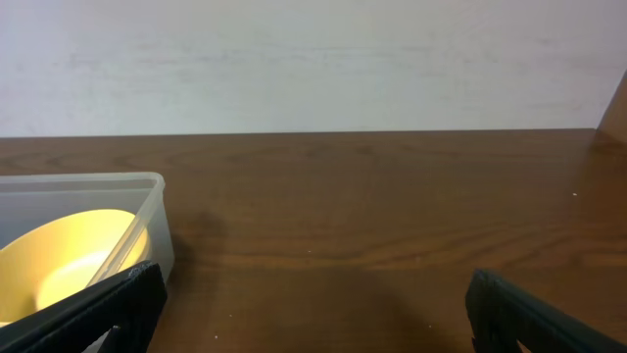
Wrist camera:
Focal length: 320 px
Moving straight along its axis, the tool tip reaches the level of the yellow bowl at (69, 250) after 16.5 cm.
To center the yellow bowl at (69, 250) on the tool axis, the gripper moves 22.7 cm to the left and 11.5 cm down.
